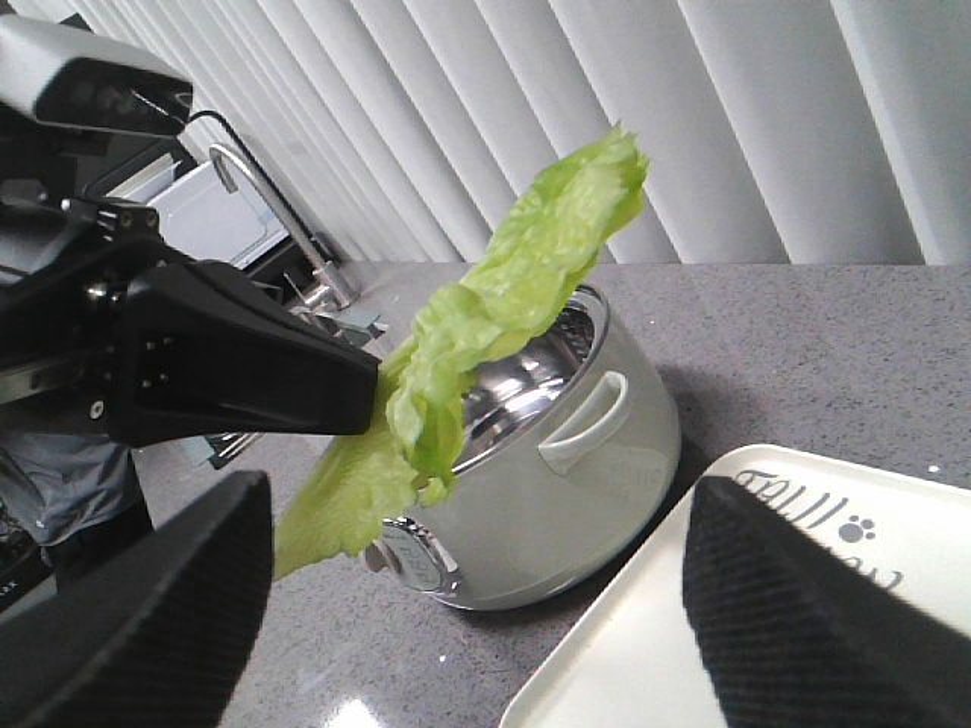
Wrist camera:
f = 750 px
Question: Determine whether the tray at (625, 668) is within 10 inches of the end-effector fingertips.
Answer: nope

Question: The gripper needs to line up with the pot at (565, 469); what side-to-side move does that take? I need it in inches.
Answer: 2.0 to the right

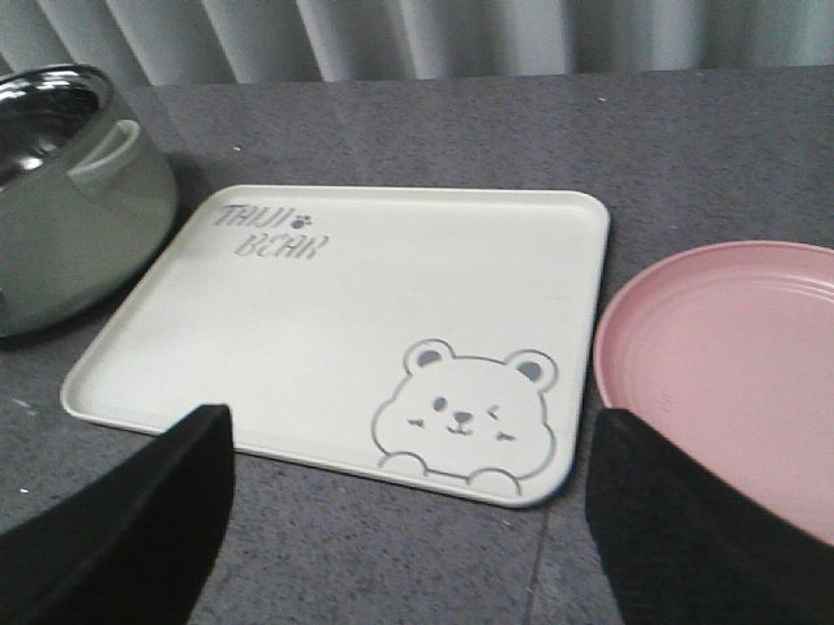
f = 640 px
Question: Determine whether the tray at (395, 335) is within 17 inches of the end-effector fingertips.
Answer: yep

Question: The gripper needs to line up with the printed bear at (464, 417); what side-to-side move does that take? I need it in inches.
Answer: 1.2 to the right

